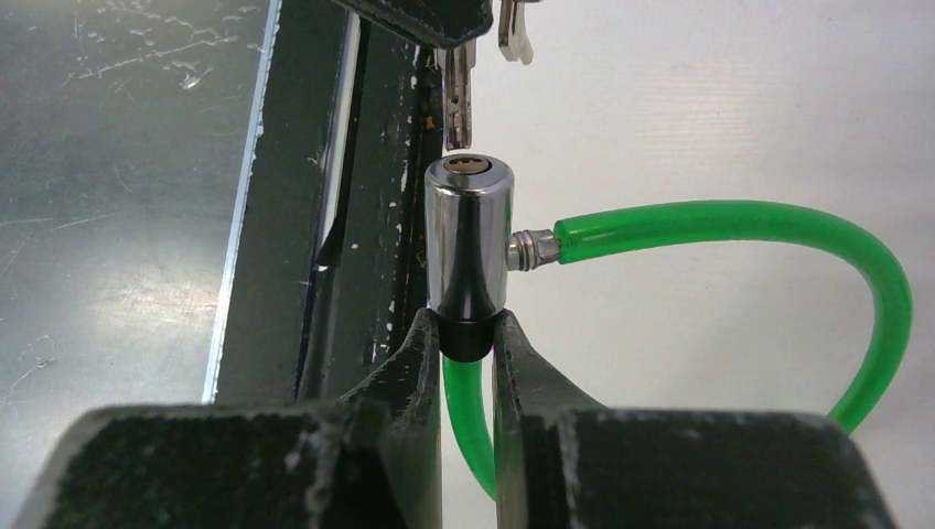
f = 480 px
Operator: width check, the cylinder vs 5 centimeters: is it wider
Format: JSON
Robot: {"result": false}
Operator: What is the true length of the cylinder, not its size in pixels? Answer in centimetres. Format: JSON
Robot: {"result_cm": 5.5}
